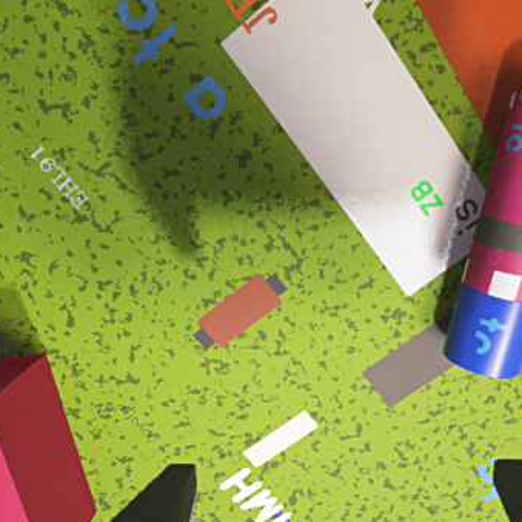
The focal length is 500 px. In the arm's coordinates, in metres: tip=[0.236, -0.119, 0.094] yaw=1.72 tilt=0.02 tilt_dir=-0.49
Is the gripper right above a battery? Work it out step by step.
Battery: at (521, 230)
Spot straight below the gripper: (330, 365)
Gap right in the picture ≈ 0.044 m
Gap up in the picture ≈ 0.045 m
Picture right, in the arm's axes = (cos(yaw), sin(yaw)) = (cos(1.72), sin(1.72)) = (-0.149, 0.989)
Picture up, in the arm's axes = (-sin(yaw), cos(yaw)) = (-0.989, -0.149)
Move = gap right × picture right + gap up × picture up = 0.044 × (-0.149, 0.989) + 0.045 × (-0.989, -0.149) = (-0.051, 0.037) m
Target = tip + move = (0.236, -0.119) + (-0.051, 0.037) = (0.185, -0.082) m
Length of the move = √((-0.051)² + 0.037²) = 0.063 m
Lined up (within 0.02 m)? 0.063 ≥ 0.02, so no
